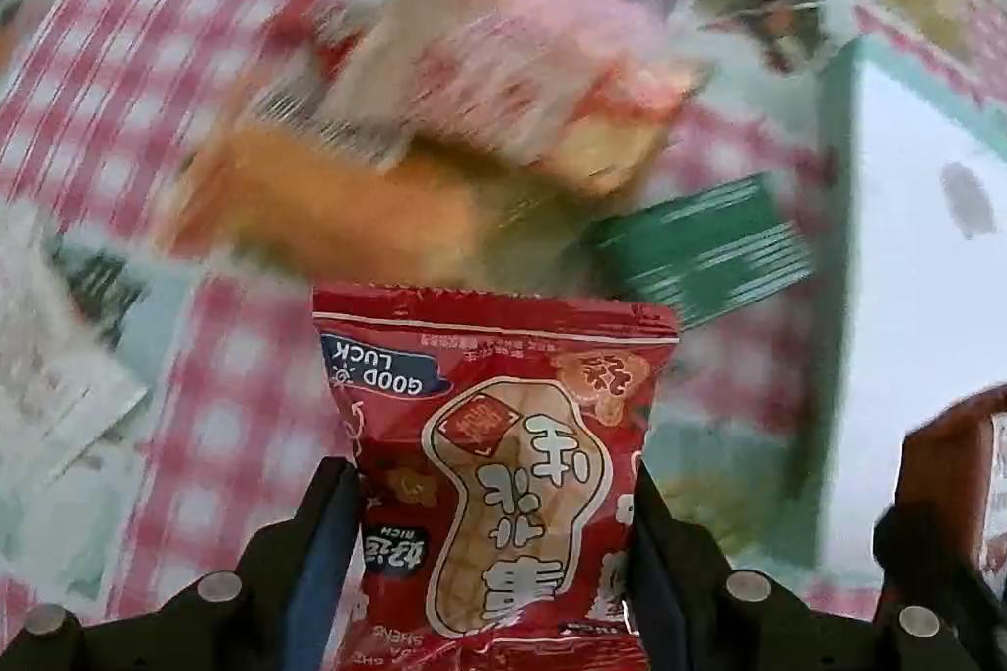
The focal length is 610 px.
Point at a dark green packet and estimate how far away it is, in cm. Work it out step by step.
Pixel: (716, 251)
Edges: (683, 197), (718, 317)
Size in the image = sqrt((718 - 683)**2 + (317 - 197)**2) = 125 px
Real size ~ 4.1 cm
Depth = focal length * real size / size in the image = 610 * 4.1 / 125 = 20.0 cm
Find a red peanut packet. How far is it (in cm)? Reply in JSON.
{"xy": [498, 416], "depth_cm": 10.7}
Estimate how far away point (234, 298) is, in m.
0.187
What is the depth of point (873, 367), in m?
0.216
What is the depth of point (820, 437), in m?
0.186
